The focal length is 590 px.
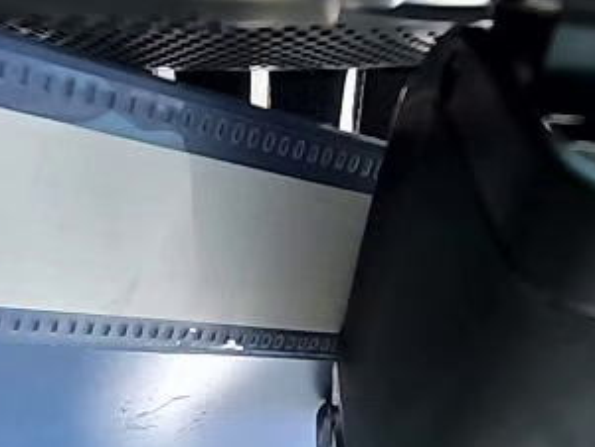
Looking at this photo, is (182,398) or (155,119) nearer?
(155,119)

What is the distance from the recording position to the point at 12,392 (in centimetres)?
8.5

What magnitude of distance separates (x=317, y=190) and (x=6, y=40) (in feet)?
0.132

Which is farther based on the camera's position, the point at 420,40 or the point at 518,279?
the point at 420,40

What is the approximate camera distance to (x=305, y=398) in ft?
0.303

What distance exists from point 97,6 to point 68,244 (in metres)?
0.027

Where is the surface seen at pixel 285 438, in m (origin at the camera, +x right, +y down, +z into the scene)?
(-0.002, 0.035, 0.096)

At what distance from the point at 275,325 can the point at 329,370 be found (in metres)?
0.013

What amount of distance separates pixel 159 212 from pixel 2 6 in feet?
0.091

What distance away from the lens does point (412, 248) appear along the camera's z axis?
63 millimetres

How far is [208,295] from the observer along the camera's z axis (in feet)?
0.253

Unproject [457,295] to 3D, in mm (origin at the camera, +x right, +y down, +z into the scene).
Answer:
(15, 7, 58)

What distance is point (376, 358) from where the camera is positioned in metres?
0.071

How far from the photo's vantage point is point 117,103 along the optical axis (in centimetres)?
6.6

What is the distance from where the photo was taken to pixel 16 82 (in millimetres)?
62

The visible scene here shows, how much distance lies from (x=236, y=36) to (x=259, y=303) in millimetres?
35

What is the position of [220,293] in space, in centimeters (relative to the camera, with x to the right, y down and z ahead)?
(-1.0, 0.9, 7.8)

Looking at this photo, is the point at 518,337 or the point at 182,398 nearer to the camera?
the point at 518,337

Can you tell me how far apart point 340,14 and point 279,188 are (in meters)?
0.022

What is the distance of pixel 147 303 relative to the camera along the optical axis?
75 mm

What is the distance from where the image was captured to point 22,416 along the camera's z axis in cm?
8.6
